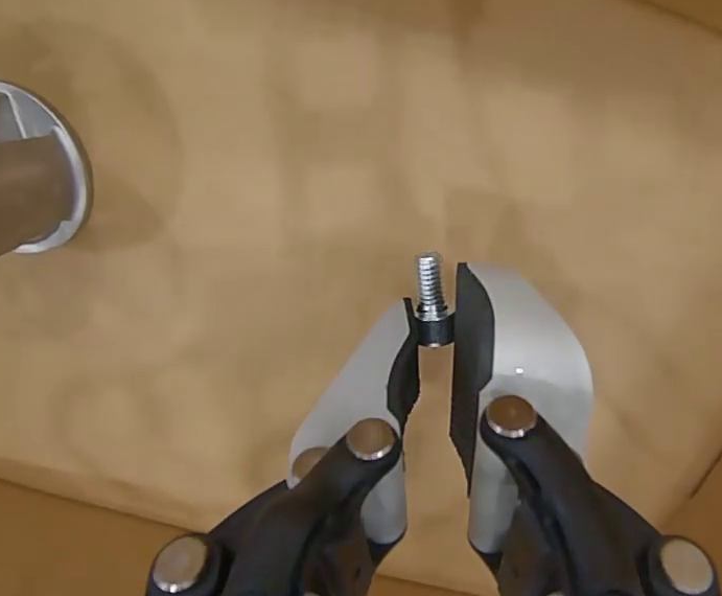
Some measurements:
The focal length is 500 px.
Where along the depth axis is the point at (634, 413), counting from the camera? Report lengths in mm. about 155 mm
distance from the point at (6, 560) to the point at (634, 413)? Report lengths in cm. about 21.0 cm
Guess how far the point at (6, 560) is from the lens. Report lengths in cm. about 18.1 cm
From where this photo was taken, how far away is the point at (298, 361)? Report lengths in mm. about 168 mm
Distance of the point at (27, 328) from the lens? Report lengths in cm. about 18.0 cm
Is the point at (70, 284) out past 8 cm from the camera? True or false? true
